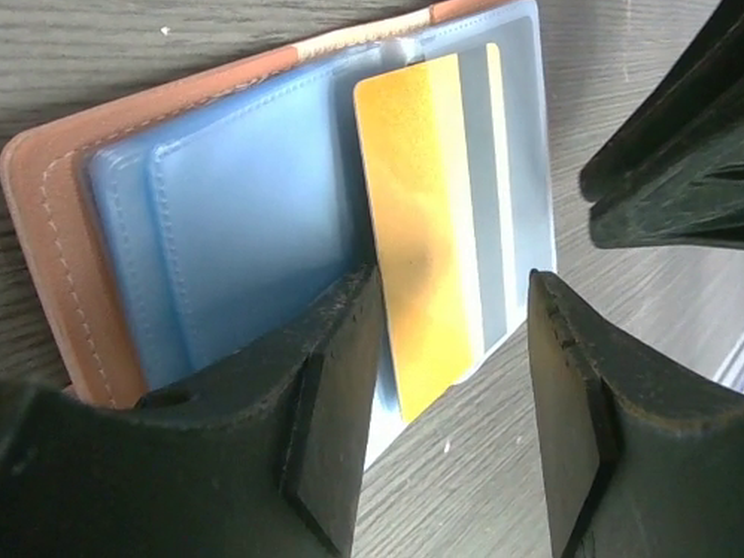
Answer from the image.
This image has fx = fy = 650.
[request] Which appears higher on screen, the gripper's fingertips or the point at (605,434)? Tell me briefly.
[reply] The gripper's fingertips are higher in the photo.
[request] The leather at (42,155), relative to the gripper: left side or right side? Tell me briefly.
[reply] Should be left.
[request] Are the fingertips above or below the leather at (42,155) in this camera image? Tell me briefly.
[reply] The fingertips appear below the leather at (42,155) in the camera image.
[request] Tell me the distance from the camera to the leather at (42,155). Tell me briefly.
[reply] It's roughly 9.2 centimeters from the lens.
